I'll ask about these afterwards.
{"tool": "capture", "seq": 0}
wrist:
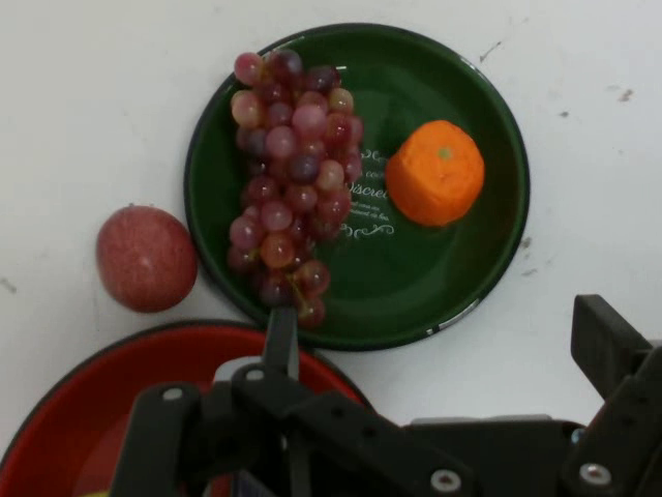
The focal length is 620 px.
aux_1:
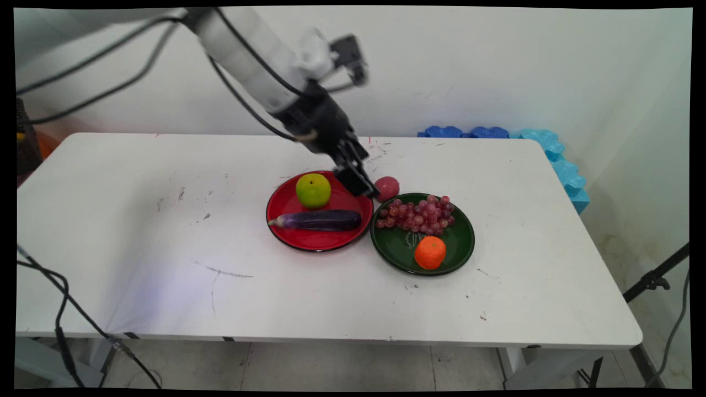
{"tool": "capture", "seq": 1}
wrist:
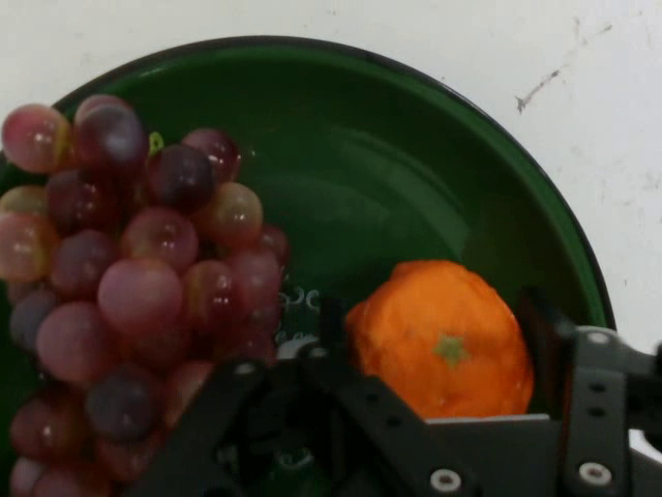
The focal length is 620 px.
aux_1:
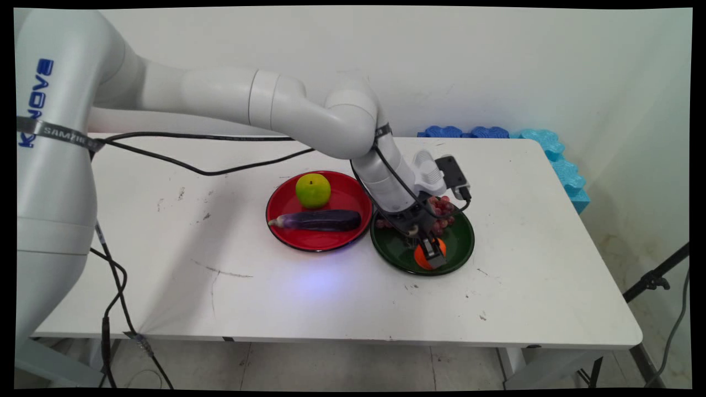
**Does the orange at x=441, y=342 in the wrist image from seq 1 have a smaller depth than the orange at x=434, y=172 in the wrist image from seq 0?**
Yes

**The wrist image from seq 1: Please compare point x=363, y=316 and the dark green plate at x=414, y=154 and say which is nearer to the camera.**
Point x=363, y=316

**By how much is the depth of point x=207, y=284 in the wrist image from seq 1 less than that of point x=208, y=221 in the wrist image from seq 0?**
23.2 cm

